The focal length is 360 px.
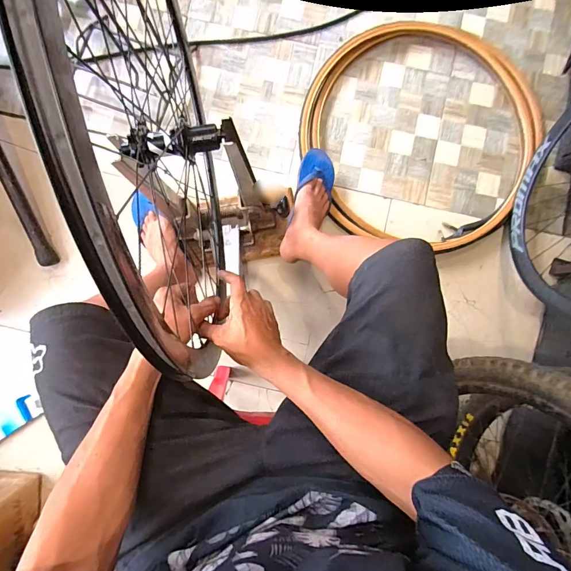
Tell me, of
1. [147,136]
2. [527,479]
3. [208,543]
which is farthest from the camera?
[527,479]

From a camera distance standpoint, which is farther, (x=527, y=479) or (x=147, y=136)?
(x=527, y=479)

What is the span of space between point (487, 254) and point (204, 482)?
0.94 metres

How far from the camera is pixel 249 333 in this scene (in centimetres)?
47.1

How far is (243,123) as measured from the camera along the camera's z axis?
3.394 ft

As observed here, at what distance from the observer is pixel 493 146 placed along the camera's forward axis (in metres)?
1.04

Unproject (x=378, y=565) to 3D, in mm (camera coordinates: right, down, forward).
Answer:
(72, 217, 276)

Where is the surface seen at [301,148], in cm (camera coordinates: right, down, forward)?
(4.6, -38.4, 99.8)

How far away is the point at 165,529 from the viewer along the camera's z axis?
1.360 ft

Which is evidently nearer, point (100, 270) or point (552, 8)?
point (100, 270)

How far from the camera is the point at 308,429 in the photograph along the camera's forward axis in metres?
0.46

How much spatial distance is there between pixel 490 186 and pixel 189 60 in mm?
867

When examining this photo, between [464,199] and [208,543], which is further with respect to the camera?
[464,199]

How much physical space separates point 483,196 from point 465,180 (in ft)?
0.23

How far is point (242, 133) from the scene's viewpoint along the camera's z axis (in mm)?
1032

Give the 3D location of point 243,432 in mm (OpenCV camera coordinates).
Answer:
(-55, 193, 467)

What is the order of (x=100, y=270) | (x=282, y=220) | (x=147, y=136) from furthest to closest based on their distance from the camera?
1. (x=282, y=220)
2. (x=147, y=136)
3. (x=100, y=270)

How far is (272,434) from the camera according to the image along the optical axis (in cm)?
46.4

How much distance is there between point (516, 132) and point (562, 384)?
0.78 m

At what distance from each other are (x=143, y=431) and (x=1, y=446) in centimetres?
88.9

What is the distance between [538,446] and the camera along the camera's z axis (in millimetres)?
703

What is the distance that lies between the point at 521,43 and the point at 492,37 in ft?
0.29

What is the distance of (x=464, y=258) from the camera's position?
1.01 m
